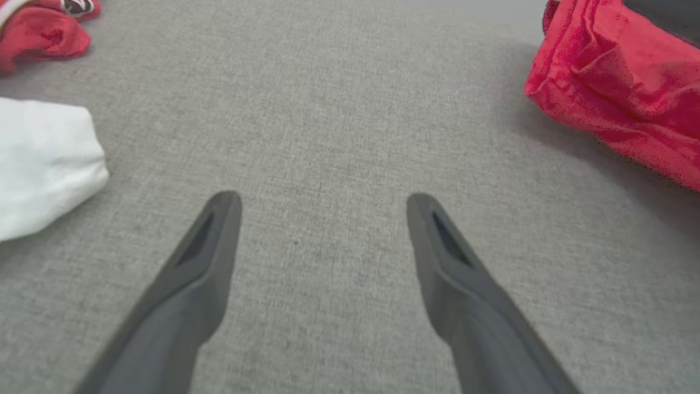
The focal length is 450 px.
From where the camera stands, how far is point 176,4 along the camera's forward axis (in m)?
0.273

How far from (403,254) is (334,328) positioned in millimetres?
39

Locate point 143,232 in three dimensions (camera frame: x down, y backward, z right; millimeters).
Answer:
(13, -156, -73)

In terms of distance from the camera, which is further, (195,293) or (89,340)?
(89,340)

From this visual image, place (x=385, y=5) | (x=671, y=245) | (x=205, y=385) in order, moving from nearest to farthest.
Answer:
(x=205, y=385), (x=671, y=245), (x=385, y=5)

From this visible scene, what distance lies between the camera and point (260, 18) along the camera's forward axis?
27.7cm

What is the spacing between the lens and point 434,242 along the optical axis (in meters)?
0.088

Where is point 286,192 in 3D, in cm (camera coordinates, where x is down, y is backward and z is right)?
(-0.2, -17.8, -2.6)

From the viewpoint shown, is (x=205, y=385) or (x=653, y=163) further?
(x=653, y=163)

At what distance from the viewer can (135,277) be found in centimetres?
14.5

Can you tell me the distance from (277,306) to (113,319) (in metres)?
0.050

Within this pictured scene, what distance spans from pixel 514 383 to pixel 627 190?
18.9 cm

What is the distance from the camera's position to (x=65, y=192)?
0.143 meters

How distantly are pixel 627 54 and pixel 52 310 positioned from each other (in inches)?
10.01

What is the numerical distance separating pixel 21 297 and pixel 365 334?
0.108 m

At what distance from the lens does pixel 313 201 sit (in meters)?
0.177

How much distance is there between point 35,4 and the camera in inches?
8.12

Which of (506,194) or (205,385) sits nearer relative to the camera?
(205,385)

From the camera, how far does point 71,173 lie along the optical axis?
145mm

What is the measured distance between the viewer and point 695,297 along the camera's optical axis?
0.586 ft

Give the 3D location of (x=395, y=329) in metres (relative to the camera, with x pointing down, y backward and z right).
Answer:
(0.043, -0.148, 0.015)

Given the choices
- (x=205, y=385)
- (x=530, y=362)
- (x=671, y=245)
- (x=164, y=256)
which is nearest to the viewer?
(x=530, y=362)

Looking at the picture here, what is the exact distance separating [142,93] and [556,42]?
205 millimetres
